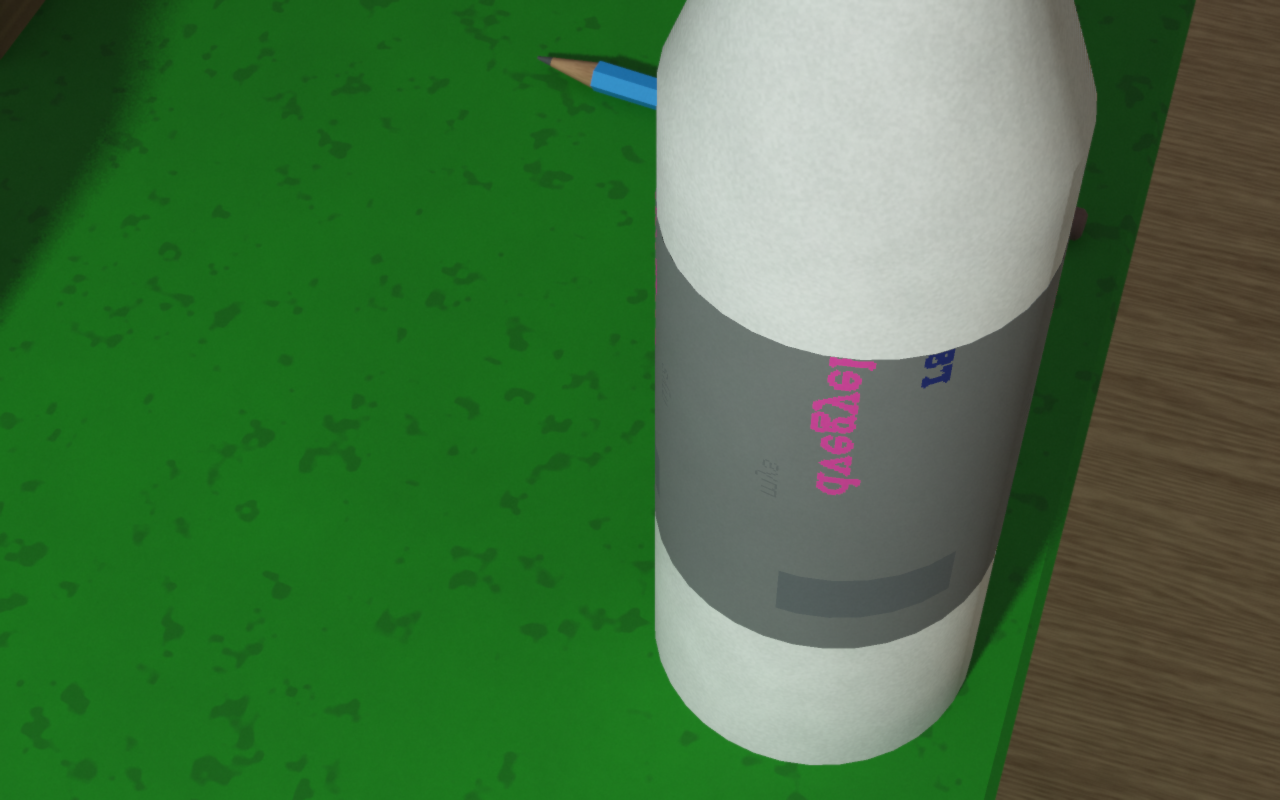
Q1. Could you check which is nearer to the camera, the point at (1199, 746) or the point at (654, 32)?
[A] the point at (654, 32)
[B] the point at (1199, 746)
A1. A

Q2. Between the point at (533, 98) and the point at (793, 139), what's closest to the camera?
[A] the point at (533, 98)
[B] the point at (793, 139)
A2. B

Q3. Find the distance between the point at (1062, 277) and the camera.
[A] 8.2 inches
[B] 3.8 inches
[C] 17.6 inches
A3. C

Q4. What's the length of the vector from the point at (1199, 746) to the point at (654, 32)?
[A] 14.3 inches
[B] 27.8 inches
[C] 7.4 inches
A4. B

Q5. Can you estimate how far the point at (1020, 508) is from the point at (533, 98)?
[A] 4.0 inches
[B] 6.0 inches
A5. B

